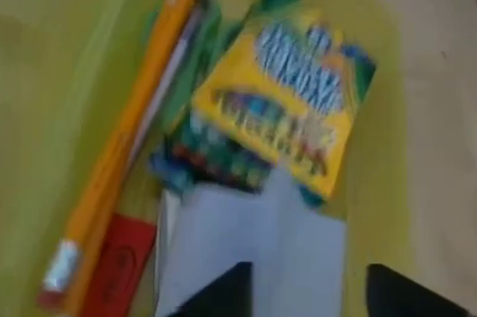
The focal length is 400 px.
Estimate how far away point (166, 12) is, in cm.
18.8
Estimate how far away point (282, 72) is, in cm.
18.0
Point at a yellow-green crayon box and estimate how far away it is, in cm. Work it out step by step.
Pixel: (281, 92)
Opposite edges: (232, 44), (350, 128)
Apparent size = sqrt((350 - 232)**2 + (128 - 44)**2) = 145 px
Physical size ~ 6.6 cm
Depth = focal length * physical size / apparent size = 400 * 6.6 / 145 = 18.2 cm
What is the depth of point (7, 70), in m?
0.177
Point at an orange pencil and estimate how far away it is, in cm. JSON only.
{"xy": [107, 178], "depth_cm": 14.3}
